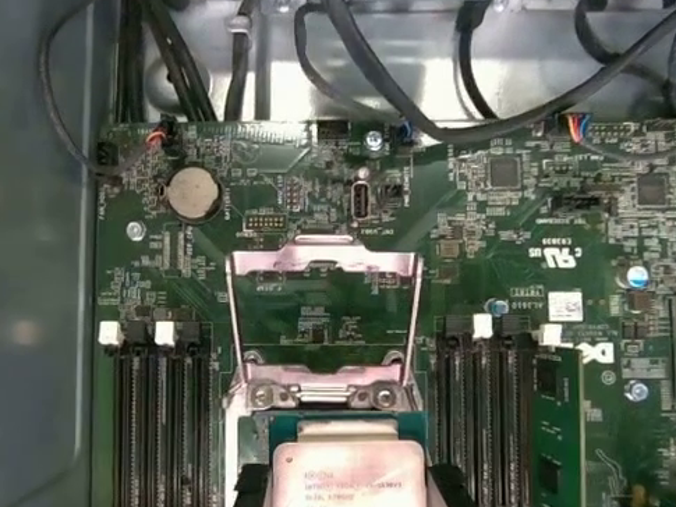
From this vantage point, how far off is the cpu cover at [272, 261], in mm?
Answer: 216 mm or so.
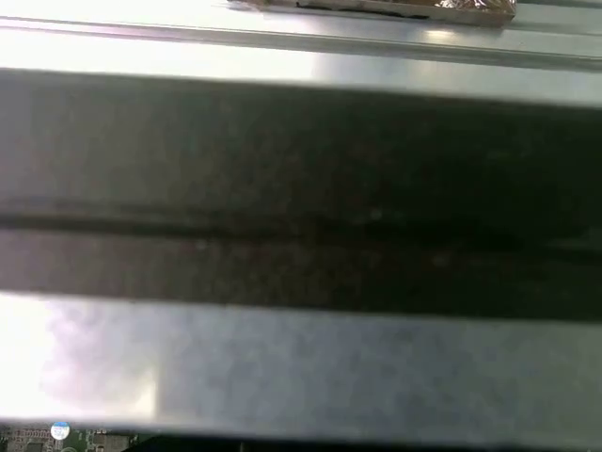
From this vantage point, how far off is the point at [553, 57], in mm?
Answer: 207 mm or so.
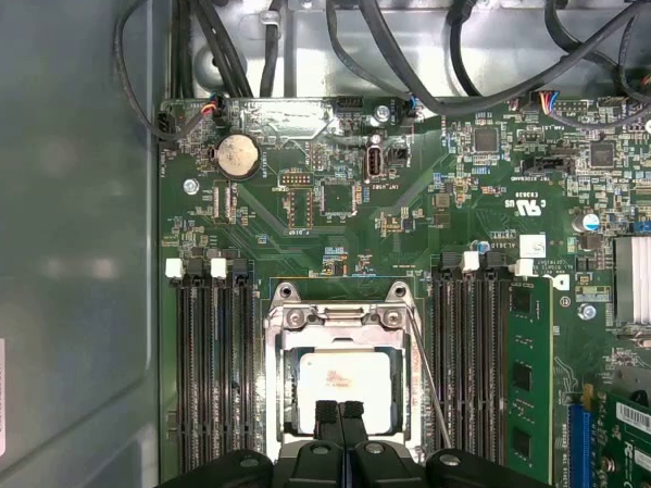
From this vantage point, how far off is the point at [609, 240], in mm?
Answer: 216 mm or so.
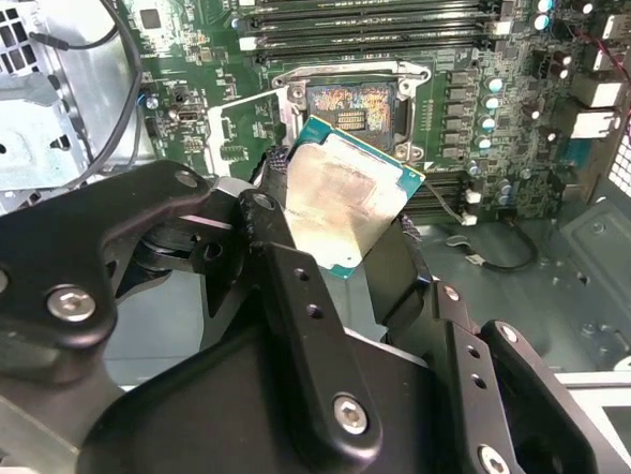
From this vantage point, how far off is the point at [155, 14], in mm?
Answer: 252 mm or so.
